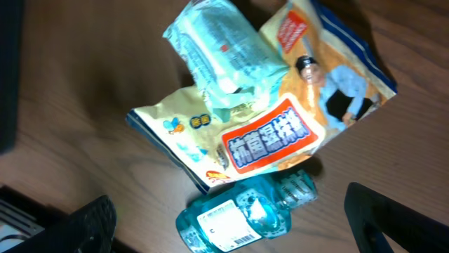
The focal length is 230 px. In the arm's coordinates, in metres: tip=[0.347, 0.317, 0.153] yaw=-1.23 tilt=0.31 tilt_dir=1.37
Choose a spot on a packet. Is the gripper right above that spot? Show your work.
Packet: at (334, 86)
Where the gripper would land: (258, 130)
Offset right in the picture ≈ 0.057 m
Offset up in the picture ≈ 0.042 m
Picture right, in the arm's axes = (cos(yaw), sin(yaw)) = (cos(-1.23), sin(-1.23)) = (0.334, -0.942)
Picture up, in the arm's axes = (-sin(yaw), cos(yaw)) = (0.942, 0.334)
Move = offset right × picture right + offset up × picture up = 0.057 × (0.334, -0.942) + 0.042 × (0.942, 0.334) = (0.059, -0.040) m
Goal = tip + move = (0.347, 0.317) + (0.059, -0.040) = (0.406, 0.277) m
Distance to move = √(0.059² + (-0.040)²) = 0.071 m
Lined up (within 0.02 m)? 0.071 ≥ 0.02, so no
